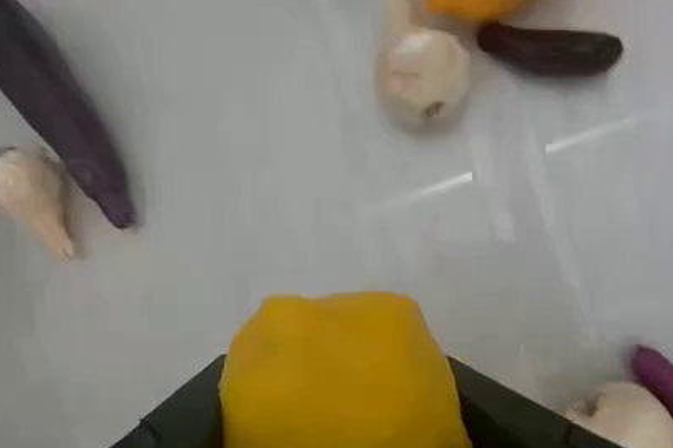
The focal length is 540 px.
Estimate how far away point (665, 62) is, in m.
0.23
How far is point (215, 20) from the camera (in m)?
0.29
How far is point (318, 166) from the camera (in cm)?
27.9
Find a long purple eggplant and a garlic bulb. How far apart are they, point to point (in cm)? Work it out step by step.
Long purple eggplant: at (4, 35), depth: about 28.9 cm
Garlic bulb: at (25, 178), depth: about 29.3 cm
Offset across the image: about 7.7 cm
Depth offset = 29.3 - 28.9 = 0.4 cm
Total distance = sqrt(offset across the image^2 + depth offset^2) = sqrt(7.7^2 + 0.4^2) = 7.7 cm
